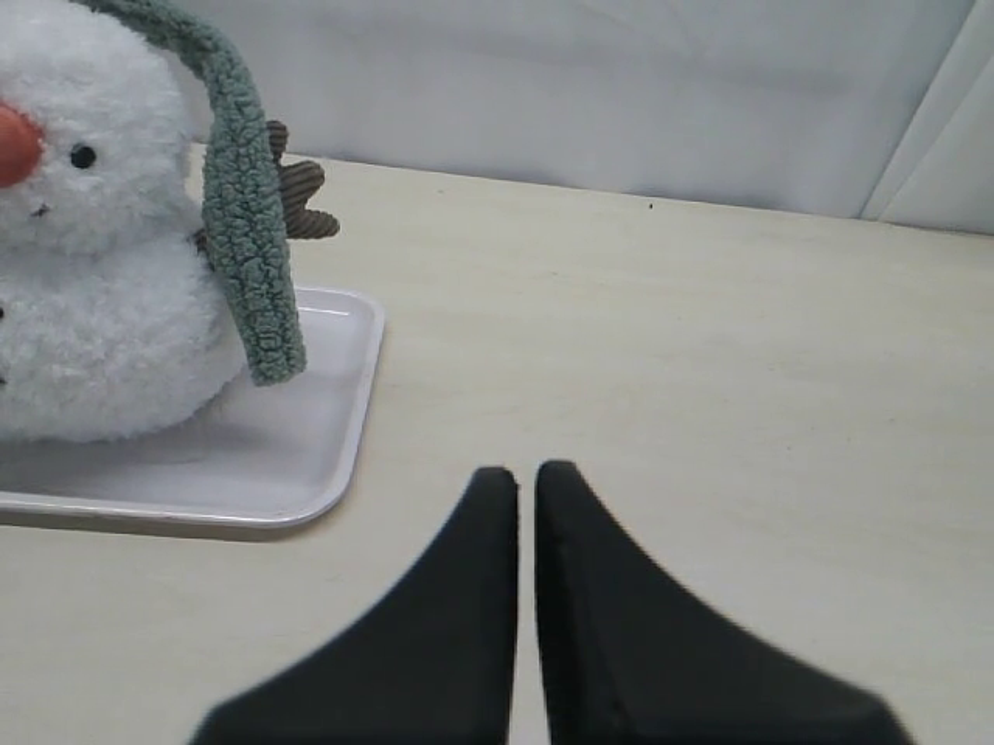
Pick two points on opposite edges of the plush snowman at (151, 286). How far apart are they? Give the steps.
Real size ≈ 16.9 cm
Edge pixels: (151, 44), (151, 432)
Size in the image = 432 - 44 = 388 px
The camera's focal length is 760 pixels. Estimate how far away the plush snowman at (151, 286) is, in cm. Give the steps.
Depth = focal length × real size / size in the image = 760 × 16.9 / 388 = 33.1 cm
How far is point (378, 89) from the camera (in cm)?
65.7
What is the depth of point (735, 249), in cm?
64.6
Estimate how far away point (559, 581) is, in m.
0.085
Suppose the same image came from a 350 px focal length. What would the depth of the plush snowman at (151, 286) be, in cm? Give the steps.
Depth = focal length × real size / size in the image = 350 × 16.9 / 388 = 15.2 cm
